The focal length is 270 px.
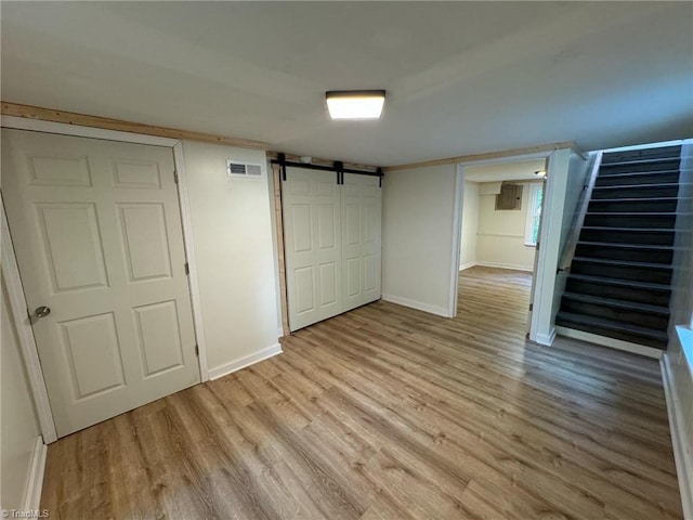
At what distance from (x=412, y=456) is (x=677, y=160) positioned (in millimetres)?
5500

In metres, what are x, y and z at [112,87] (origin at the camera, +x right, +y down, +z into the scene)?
(-1.22, -0.90, 1.42)

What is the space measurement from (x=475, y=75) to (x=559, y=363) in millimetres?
2824

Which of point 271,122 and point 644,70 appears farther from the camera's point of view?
point 271,122

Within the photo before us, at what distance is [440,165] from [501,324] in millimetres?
2315

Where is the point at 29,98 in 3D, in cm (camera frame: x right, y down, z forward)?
(-176, -90, 152)

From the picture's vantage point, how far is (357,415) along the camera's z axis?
2.11 m

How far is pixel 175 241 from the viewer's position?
2260mm

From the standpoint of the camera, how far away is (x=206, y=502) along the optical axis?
4.89 feet

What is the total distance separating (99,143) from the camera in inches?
74.2

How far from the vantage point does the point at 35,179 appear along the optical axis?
67.1 inches

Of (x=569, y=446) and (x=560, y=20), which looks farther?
(x=569, y=446)

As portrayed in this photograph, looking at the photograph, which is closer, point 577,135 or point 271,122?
point 271,122

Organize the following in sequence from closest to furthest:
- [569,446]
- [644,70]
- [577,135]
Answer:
[644,70] → [569,446] → [577,135]

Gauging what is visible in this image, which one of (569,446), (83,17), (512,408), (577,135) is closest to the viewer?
(83,17)

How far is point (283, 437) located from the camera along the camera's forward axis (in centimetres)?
191

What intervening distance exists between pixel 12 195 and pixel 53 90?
71 centimetres

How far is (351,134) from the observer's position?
2.38 metres

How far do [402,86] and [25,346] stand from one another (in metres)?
2.77

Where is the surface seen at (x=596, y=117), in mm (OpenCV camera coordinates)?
(1820, -1038, 1998)

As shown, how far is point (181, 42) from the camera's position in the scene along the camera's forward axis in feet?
3.49

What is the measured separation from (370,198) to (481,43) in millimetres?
3192

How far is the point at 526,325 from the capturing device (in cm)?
362
